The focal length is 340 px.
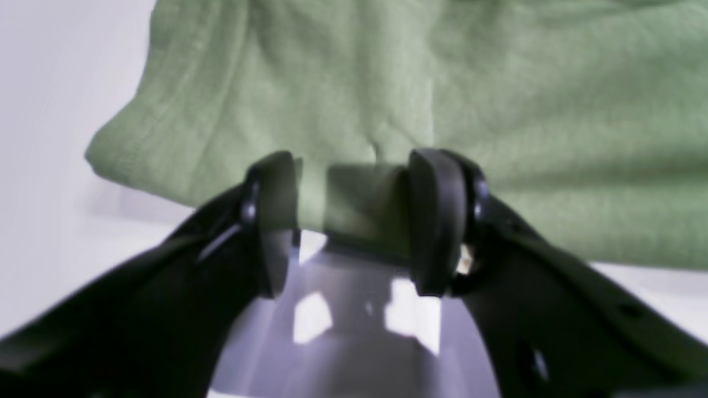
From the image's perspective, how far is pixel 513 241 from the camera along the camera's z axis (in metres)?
0.071

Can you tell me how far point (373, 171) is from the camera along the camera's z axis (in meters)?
0.132

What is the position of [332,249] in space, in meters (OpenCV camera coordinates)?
(-0.008, 0.019, 0.129)

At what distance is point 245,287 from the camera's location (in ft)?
0.292

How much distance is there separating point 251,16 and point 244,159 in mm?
63

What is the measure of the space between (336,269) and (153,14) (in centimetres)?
14.2

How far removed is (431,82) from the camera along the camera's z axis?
0.140m

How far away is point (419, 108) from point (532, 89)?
0.148ft

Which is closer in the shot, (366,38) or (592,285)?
(592,285)

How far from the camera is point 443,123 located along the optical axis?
14.0cm

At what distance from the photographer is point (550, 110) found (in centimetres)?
13.2

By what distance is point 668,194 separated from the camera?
12.0cm

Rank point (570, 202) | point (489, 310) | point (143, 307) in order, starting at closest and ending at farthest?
point (143, 307) → point (489, 310) → point (570, 202)

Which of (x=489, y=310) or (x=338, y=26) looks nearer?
(x=489, y=310)

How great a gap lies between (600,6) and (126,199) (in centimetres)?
21.3

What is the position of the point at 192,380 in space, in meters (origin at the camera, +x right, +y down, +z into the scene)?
(-0.033, 0.037, 0.071)

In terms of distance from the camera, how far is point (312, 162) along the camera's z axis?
13.5 cm

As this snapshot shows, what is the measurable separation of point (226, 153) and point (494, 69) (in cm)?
11.4

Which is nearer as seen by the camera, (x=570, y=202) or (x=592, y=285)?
(x=592, y=285)

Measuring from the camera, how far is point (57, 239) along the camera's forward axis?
0.494ft

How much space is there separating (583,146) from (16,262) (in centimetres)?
23.9

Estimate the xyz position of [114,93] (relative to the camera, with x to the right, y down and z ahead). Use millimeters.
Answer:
(-108, -48, 156)

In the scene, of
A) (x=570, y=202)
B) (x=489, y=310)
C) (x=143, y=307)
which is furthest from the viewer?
(x=570, y=202)
